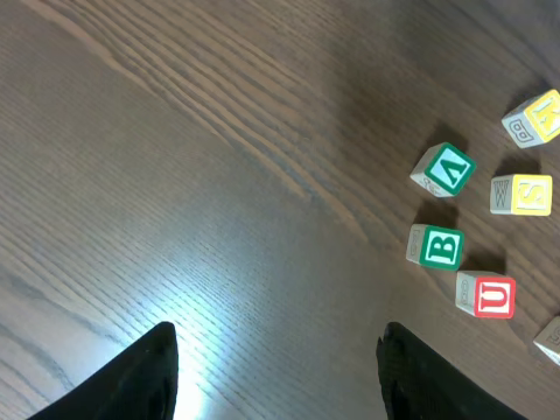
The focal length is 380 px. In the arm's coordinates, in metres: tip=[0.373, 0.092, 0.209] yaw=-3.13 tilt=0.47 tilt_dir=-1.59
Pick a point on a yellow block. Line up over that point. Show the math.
Yellow block: pixel (551, 117)
Where the gripper would land: (269, 256)
Gap right in the image: about 0.209 m
Gap up in the image: about 0.110 m
Image right, in the arm's axes = (cos(yaw), sin(yaw)) = (cos(-3.13), sin(-3.13)) = (-1.000, -0.012)
Image up, in the arm's axes = (-sin(yaw), cos(yaw)) = (0.012, -1.000)
Move = gap right * image right + gap up * image up = 0.209 * (-1.000, -0.012) + 0.110 * (0.012, -1.000) = (-0.208, -0.113) m
Target = tip + move = (0.373, 0.092) + (-0.208, -0.113) = (0.165, -0.021) m
Distance to move = sqrt((-0.208)^2 + (-0.113)^2) = 0.237 m
Lined up before moving (within 0.02 m)? 0.237 >= 0.02, so no
